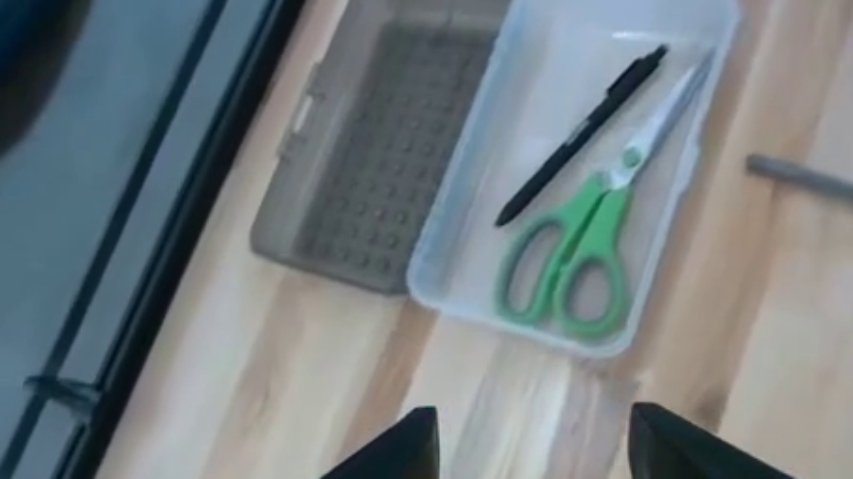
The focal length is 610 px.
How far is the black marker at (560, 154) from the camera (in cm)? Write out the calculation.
Physical span ≈ 14.4 cm
Edges: (496, 223), (663, 45)
Apparent span = sqrt((663 - 496)^2 + (223 - 45)^2) = 244 px
Depth = focal length * physical span / apparent span = 610 * 14.4 / 244 = 36.0 cm
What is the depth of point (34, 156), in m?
2.16
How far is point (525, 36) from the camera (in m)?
0.38
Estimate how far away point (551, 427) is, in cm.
33.7
